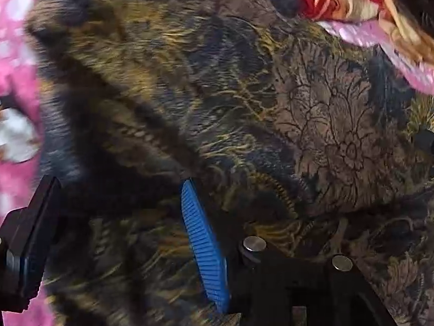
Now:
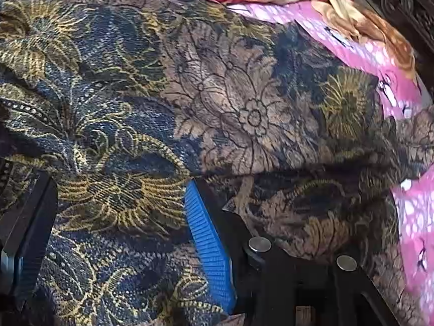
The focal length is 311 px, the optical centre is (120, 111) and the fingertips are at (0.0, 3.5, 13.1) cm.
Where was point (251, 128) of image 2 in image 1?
[350, 162]
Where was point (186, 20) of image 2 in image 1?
[297, 39]
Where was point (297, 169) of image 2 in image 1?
[385, 205]
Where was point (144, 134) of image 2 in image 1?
[264, 172]
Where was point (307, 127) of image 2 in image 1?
[394, 158]
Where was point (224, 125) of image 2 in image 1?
[330, 161]
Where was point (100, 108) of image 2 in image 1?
[219, 140]
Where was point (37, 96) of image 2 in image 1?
[144, 121]
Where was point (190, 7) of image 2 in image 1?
[295, 25]
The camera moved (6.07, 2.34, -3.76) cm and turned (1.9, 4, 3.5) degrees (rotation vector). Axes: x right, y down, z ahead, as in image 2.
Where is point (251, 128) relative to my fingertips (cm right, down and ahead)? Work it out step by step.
Match in image 1: (350, 162)
Lens distortion: too large to triangulate
Depth ≈ 24.0 cm
Right of the camera ≈ 10.8 cm
Down from the camera ≈ 1.4 cm
Offset = (right, down, depth) - fingertips = (10.8, 1.4, 24.0) - (0.0, 3.5, 13.1) = (10.8, -2.1, 10.9) cm
Is that point where the fingertips would close? no
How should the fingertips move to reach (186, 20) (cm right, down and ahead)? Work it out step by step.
Match in image 1: (297, 39)
Lens distortion: too large to triangulate
Depth ≈ 25.0 cm
Right of the camera ≈ 5.6 cm
Down from the camera ≈ -7.7 cm
Offset = (right, down, depth) - fingertips = (5.6, -7.7, 25.0) - (0.0, 3.5, 13.1) = (5.6, -11.2, 11.9) cm
Is that point where the fingertips would close? no
